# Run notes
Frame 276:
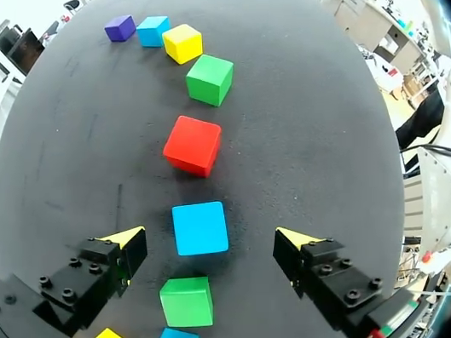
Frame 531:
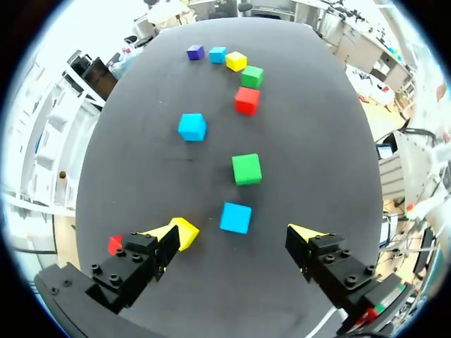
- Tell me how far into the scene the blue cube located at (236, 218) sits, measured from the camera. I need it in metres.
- 0.157m
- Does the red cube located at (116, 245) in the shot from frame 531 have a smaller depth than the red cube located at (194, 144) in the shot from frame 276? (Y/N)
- N
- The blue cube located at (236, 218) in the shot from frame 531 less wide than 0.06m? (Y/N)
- Y
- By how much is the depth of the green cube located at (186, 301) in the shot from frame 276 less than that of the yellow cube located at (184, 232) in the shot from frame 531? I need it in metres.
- 0.070m
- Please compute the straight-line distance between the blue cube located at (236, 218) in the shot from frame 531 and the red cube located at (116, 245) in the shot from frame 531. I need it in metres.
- 0.192m
